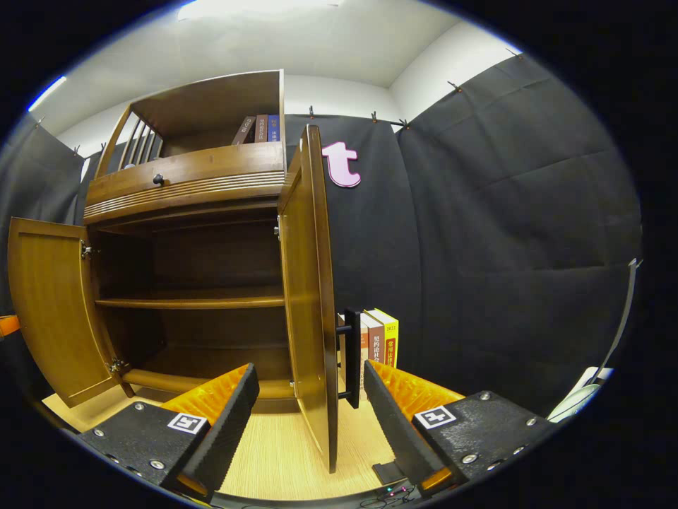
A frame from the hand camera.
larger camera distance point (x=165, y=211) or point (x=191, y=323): point (x=191, y=323)
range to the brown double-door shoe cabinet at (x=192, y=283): 73.2 cm
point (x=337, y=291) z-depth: 104.3 cm
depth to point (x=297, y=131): 105.9 cm
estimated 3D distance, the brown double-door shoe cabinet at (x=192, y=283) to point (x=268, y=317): 34.3 cm
